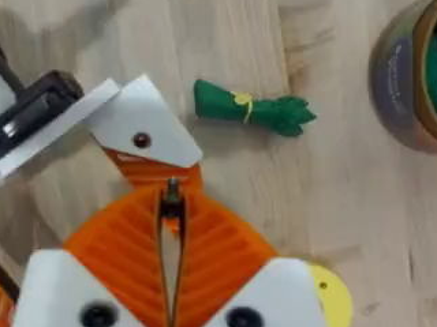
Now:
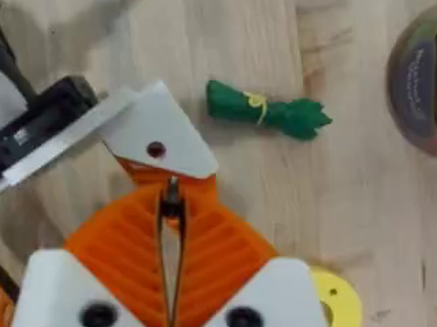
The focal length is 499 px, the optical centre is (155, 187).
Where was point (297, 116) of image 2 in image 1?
[281, 113]
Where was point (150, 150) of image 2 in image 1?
[136, 141]
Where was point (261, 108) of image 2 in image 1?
[247, 106]
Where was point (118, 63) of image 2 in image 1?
[107, 65]
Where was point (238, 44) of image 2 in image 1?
[223, 44]
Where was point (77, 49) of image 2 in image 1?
[67, 52]
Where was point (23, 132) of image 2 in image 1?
[13, 125]
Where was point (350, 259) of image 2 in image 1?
[339, 253]
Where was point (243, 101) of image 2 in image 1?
[229, 100]
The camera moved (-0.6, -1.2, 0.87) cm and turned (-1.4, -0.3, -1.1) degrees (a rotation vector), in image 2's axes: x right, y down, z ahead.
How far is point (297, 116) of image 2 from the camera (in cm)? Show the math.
Match in image 1: (281, 113)
Lens distortion: small
Without the rotation = (281, 113) rotated by (1.4, 0.3, 1.1) degrees = (286, 103)
Shift in y = 103 - 116 = -13 px
Pixels from centre = 103 - 187 = -84 px
Depth = (focal length * move down - pixels from centre * move ahead) / shift = (499 * (-1.2) - (-84) * 0.87) / (-13) = (-598.8 - (-73.08)) / (-13) = -525.72 / (-13) = 40.4 cm
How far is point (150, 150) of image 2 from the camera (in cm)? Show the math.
Match in image 1: (136, 141)
Lens distortion: small
Without the rotation = (136, 141) rotated by (1.4, 0.3, 1.1) degrees = (140, 128)
Shift in y = 128 - 150 = -22 px
Pixels from centre = 128 - 187 = -59 px
Depth = (focal length * move down - pixels from centre * move ahead) / shift = (499 * (-1.2) - (-59) * 0.87) / (-22) = (-598.8 - (-51.33)) / (-22) = -547.47 / (-22) = 24.9 cm
